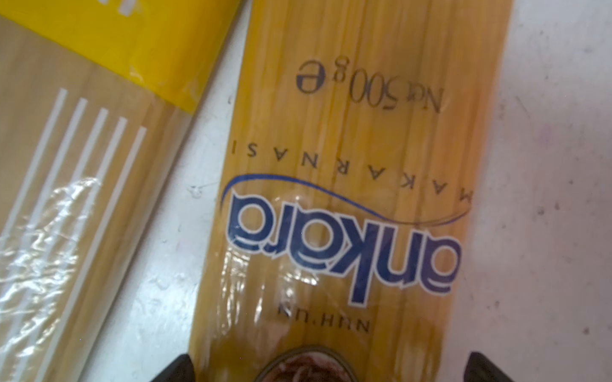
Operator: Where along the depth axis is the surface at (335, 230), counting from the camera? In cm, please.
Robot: The camera is 8.5cm from the surface at (335, 230).
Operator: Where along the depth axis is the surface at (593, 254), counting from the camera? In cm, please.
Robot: The camera is 9.7cm from the surface at (593, 254).
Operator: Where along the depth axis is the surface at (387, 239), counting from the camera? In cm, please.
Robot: The camera is 8.4cm from the surface at (387, 239).
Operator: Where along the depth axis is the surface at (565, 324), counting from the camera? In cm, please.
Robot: The camera is 9.7cm from the surface at (565, 324).
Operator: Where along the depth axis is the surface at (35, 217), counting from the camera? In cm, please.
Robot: The camera is 9.3cm from the surface at (35, 217).
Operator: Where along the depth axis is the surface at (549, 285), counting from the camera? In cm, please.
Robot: The camera is 9.8cm from the surface at (549, 285).
